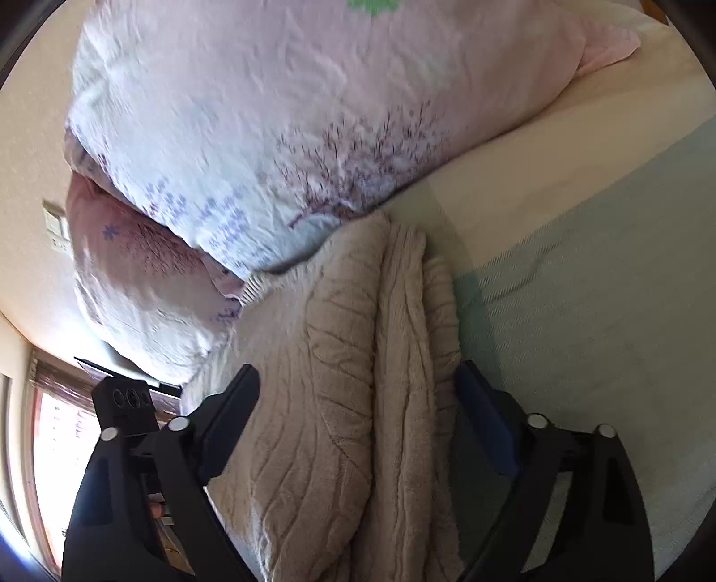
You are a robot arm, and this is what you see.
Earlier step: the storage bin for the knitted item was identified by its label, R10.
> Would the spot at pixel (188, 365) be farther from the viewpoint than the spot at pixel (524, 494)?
yep
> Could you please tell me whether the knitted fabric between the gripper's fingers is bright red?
No, it's beige.
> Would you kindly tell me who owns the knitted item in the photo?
Sorry, I can't tell from the photo.
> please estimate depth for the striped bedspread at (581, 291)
8.4 cm
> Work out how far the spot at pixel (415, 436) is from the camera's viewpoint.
8.8 cm
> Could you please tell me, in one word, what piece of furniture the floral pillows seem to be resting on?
Bed
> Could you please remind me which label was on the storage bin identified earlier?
The storage bin's label was R10.
